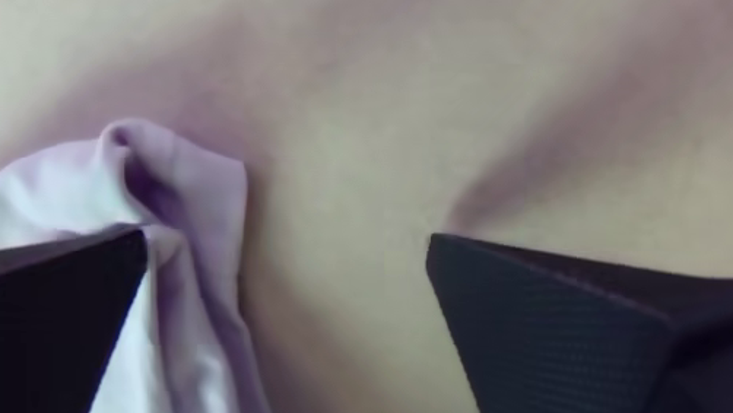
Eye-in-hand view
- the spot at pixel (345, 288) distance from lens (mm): 136
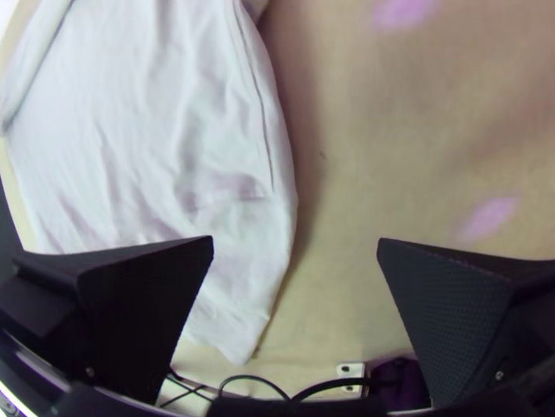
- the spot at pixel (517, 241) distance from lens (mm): 123
